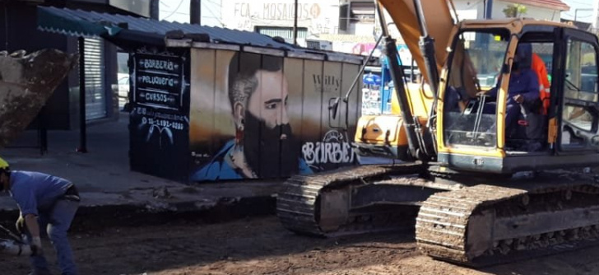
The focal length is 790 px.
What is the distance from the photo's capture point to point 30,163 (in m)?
12.7

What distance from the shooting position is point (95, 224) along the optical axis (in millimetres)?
9545

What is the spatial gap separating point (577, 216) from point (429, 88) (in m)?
2.32

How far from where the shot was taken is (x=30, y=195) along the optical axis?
6597 mm

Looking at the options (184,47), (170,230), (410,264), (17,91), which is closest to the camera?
(17,91)

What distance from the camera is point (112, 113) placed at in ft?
73.8

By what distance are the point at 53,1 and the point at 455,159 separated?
10.8 m

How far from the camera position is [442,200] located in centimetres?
781

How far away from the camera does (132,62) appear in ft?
41.2

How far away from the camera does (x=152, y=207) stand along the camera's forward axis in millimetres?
10009

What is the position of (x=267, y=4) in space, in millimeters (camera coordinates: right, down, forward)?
(-1887, -8044, 48240)

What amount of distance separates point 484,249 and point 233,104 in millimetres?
5415

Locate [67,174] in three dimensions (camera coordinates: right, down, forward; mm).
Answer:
(-3340, 543, 11768)

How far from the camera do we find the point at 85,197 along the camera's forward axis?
33.1ft

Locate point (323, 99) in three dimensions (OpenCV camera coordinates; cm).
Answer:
(41, -65, 1337)

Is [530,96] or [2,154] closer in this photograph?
[530,96]

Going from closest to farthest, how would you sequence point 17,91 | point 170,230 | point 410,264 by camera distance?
point 17,91, point 410,264, point 170,230

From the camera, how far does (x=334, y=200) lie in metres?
8.89

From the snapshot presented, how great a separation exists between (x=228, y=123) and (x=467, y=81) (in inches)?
185

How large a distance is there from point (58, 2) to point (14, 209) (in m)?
8.22

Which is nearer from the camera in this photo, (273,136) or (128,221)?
(128,221)

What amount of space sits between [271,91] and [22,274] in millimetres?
5983

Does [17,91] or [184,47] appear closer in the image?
[17,91]
